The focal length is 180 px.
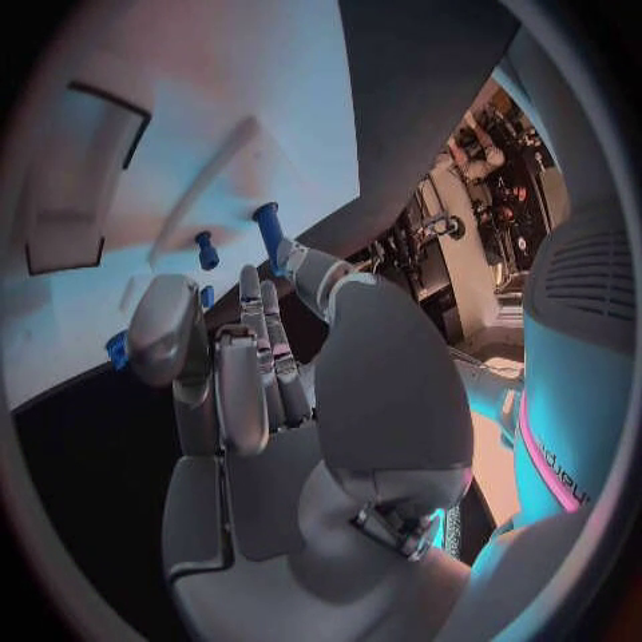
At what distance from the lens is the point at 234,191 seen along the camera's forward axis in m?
0.09

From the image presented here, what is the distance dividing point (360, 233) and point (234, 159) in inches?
14.80

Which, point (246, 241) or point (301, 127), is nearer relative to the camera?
point (301, 127)

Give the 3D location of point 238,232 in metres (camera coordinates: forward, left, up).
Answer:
(0.136, 0.065, 0.059)

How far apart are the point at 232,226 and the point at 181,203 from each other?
4.8 centimetres

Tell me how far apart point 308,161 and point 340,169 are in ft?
0.13

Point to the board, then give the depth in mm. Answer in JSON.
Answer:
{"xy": [213, 149], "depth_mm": 63}

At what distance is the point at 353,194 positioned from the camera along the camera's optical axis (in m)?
0.20

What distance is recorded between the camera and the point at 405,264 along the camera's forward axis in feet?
1.78

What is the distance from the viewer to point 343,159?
0.12 meters

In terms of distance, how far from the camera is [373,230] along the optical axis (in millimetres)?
440

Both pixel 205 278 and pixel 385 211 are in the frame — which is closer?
pixel 205 278

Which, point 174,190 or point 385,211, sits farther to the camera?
point 385,211

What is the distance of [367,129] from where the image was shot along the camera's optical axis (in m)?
0.10

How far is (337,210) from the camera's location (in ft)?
0.73

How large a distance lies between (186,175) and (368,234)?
1.492 ft

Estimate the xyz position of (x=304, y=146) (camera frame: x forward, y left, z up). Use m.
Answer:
(0.094, 0.008, 0.089)

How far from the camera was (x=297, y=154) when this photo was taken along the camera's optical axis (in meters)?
0.10
